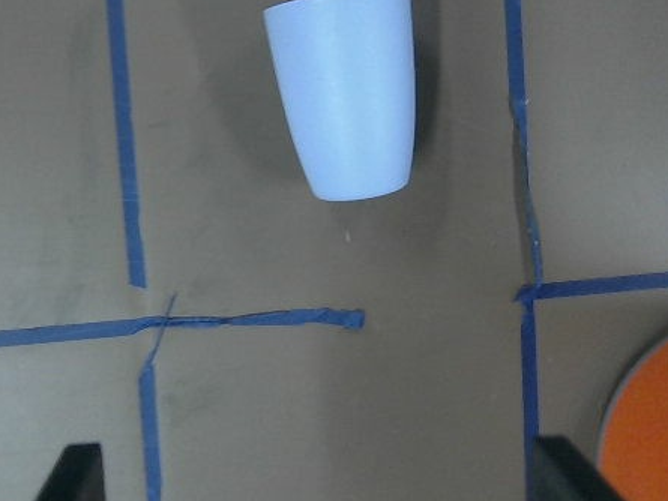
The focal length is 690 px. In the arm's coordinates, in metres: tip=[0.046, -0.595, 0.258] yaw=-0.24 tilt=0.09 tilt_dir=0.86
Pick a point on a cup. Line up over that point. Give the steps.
Cup: pixel (341, 45)
Spot straight below the gripper: (265, 290)
Error right in the image ≈ 0.038 m
Error up in the image ≈ 0.135 m
Image right, in the arm's axes = (cos(yaw), sin(yaw)) = (cos(-0.24), sin(-0.24)) = (0.971, -0.238)
Image up, in the arm's axes = (-sin(yaw), cos(yaw)) = (0.238, 0.971)
Move = error right · image right + error up · image up = 0.038 · (0.971, -0.238) + 0.135 · (0.238, 0.971) = (0.069, 0.122) m
Goal = tip + move = (0.046, -0.595) + (0.069, 0.122) = (0.115, -0.473) m
Length of the move = √(0.069² + 0.122²) = 0.140 m
Already lined up (within 0.02 m)? 0.140 ≥ 0.02, so no
